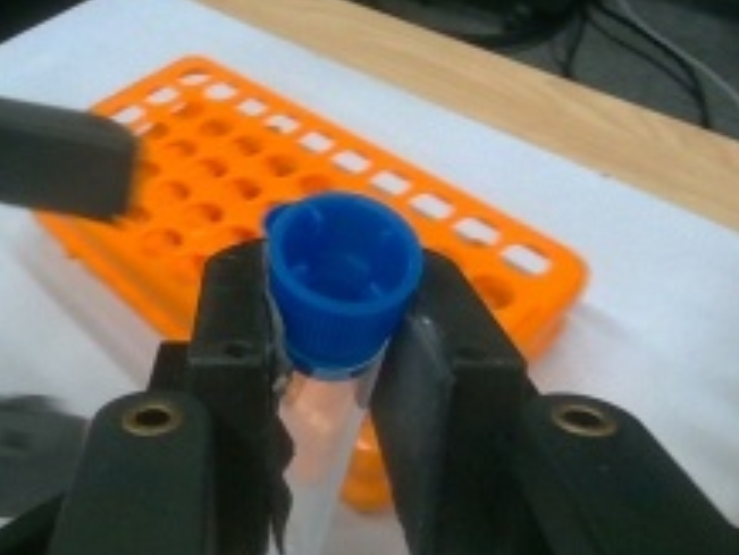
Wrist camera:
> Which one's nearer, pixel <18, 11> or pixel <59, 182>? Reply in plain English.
Pixel <59, 182>.
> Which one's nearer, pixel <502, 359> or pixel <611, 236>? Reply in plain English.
Pixel <502, 359>.
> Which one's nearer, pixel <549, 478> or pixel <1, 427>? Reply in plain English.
Pixel <549, 478>.
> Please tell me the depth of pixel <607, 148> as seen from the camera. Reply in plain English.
Estimated at 45.0 cm.
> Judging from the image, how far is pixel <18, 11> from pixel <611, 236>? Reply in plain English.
Around 106.4 cm, point to point.
